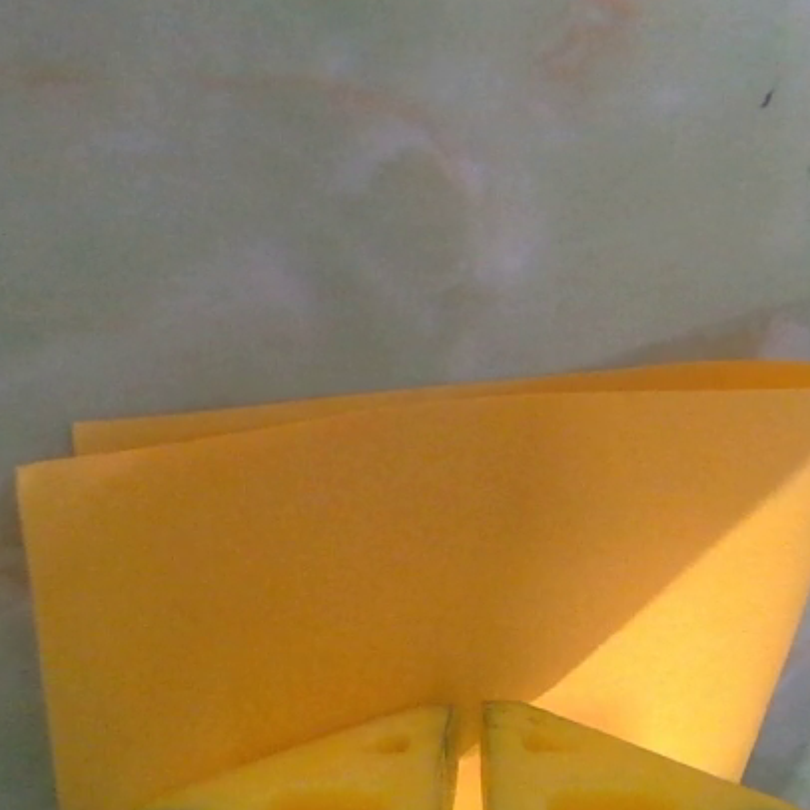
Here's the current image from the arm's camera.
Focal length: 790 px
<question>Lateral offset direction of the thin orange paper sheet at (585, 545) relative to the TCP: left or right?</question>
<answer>right</answer>
